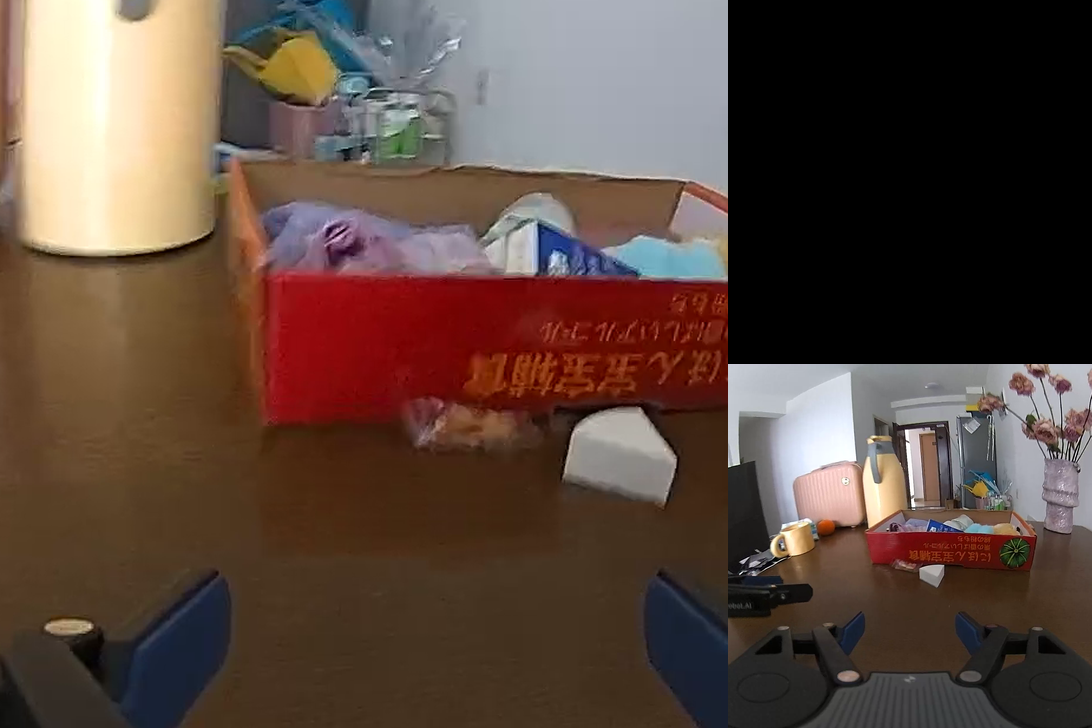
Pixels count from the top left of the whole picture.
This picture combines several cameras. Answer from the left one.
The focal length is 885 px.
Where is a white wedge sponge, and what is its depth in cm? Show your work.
Pixel: (616, 459)
Opposite edges: (570, 436), (676, 465)
Span in pixels = sqrt((676 - 570)^2 + (465 - 436)^2) = 110 px
Physical span ≈ 4.4 cm
Depth = focal length * physical span / span in pixels = 885 * 4.4 / 110 = 35.4 cm
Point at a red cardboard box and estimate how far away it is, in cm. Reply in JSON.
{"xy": [567, 351], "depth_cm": 38.3}
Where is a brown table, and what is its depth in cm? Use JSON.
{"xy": [36, 498], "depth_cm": 29.5}
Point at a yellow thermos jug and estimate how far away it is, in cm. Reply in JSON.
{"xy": [118, 38], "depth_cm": 48.9}
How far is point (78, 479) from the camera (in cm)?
31.1
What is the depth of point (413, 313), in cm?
35.4
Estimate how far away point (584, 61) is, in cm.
159.5
